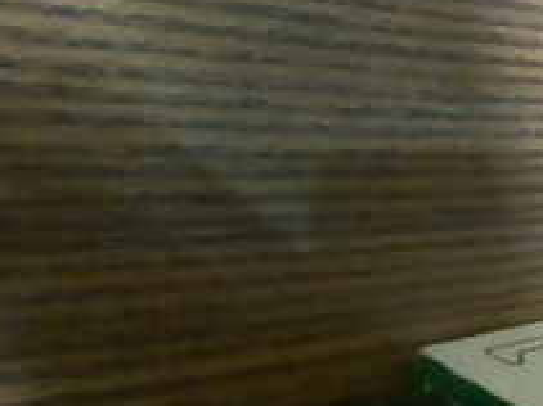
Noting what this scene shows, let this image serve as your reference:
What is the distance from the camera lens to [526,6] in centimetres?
9.8

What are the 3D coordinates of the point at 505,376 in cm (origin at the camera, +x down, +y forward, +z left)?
(2.0, 9.6, -2.7)

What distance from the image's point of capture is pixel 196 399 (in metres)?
0.088

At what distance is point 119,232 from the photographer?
0.259 feet

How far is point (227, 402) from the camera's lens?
9.0 cm

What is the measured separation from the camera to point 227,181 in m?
0.083

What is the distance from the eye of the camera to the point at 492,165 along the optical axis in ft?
0.336

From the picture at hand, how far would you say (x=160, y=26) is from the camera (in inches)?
2.97

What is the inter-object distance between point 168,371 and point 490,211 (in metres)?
0.045

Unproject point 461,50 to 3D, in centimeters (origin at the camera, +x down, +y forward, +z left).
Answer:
(-1.8, 9.5, -2.2)

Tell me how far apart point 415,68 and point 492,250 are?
29 mm

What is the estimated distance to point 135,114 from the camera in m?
0.076

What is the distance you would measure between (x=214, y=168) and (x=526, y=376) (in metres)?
0.045

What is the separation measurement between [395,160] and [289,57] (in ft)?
0.062

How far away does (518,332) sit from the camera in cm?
10.9

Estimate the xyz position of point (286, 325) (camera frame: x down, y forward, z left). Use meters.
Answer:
(0.013, 0.092, -0.002)

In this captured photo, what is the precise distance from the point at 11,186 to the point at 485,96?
2.16 inches

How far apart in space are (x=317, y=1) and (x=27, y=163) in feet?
0.103
